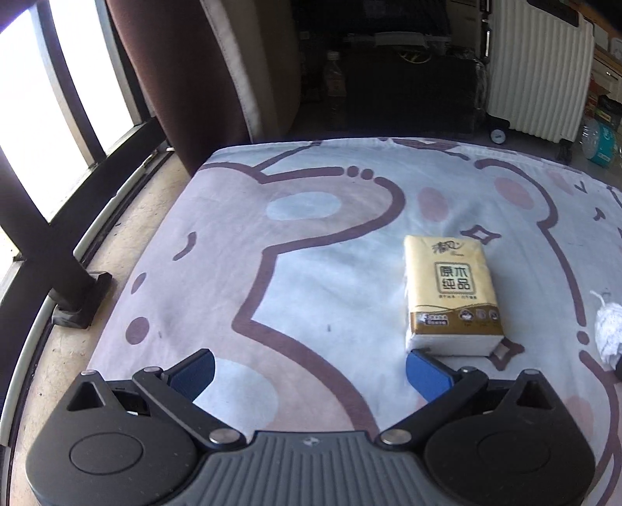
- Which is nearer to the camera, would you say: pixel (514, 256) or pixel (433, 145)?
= pixel (514, 256)
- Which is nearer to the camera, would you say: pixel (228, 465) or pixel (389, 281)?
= pixel (228, 465)
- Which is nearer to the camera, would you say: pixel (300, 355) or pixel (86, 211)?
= pixel (300, 355)
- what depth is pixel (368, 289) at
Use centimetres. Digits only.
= 18.6
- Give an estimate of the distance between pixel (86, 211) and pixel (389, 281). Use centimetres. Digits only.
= 34.6
